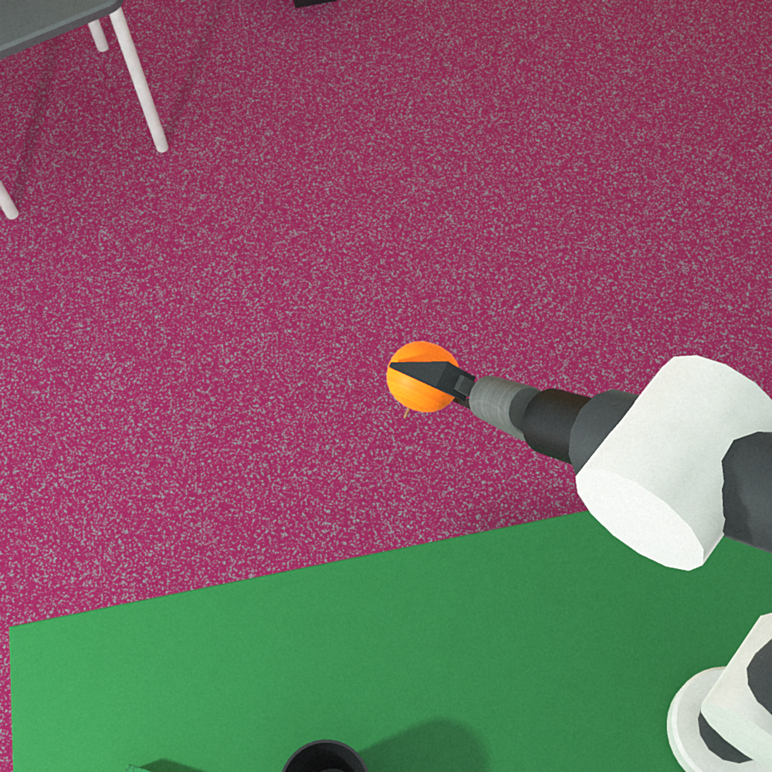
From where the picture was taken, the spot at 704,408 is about 0.66 metres away.
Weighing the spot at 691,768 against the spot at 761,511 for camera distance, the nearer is the spot at 761,511.
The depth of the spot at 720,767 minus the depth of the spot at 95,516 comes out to -1.05 metres.
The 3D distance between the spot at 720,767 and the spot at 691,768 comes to 0.03 metres.
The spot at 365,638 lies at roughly 1.19 metres from the camera.
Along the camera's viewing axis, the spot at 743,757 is 1.05 metres out.
